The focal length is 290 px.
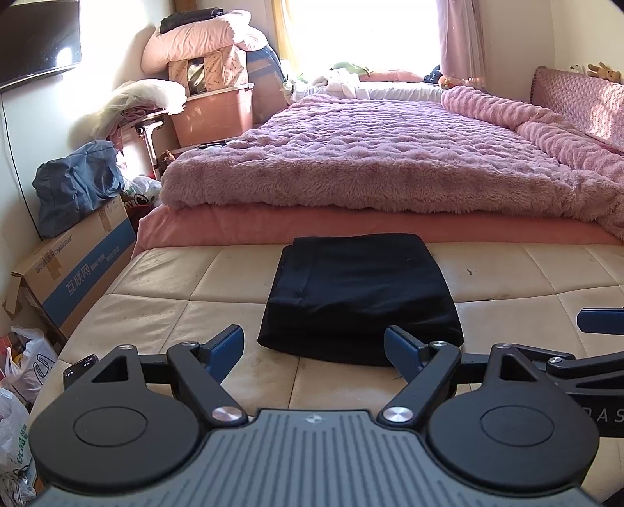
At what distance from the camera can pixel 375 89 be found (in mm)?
1915

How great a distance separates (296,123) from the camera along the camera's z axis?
1.357 metres

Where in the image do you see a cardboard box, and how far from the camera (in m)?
(74, 273), 0.879 m

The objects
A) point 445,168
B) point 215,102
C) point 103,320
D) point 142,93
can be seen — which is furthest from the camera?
point 215,102

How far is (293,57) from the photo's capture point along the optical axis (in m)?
1.929

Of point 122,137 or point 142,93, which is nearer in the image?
point 142,93

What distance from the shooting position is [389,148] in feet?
2.093

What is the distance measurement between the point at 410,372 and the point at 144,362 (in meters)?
0.099

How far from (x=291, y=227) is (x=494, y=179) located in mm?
433

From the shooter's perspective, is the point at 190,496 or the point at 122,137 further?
the point at 122,137

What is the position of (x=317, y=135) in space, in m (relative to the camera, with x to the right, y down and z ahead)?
(0.022, -0.456, 0.997)

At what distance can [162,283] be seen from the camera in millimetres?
474

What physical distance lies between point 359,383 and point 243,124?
1877 millimetres

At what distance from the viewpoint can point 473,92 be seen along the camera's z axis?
137.6 centimetres

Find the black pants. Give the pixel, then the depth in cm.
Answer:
(360, 295), 34.6 cm

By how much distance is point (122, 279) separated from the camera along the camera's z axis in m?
0.494

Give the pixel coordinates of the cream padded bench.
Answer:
(156,312)

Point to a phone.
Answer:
(78,369)

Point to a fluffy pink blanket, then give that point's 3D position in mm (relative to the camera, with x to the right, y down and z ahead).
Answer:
(389,156), at (162, -214, 562)

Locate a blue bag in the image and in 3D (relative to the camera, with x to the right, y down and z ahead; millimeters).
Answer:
(74, 187), at (-931, -283, 832)

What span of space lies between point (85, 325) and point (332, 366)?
17.02 inches

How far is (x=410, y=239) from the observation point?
450 mm

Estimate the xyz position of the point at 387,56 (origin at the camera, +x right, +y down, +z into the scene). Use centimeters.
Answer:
(66.7, -178.0, 203.3)
